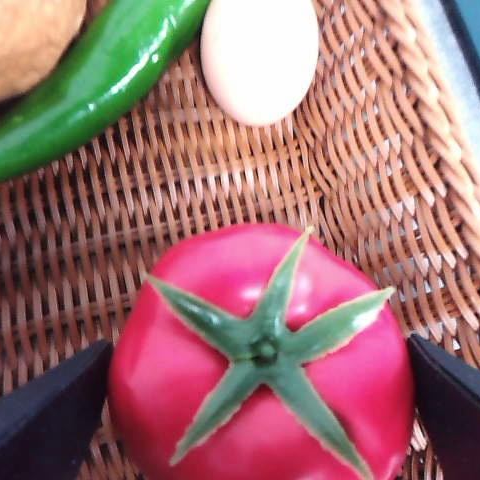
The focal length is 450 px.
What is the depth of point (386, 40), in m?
0.155
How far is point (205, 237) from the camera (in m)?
0.112
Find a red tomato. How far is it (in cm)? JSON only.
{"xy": [263, 371], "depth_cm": 9.5}
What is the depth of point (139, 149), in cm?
18.3
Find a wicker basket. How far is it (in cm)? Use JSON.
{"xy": [363, 180], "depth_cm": 16.8}
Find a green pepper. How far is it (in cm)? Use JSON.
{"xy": [74, 95], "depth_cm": 15.7}
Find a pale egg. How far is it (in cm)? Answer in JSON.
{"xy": [258, 55], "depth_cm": 16.0}
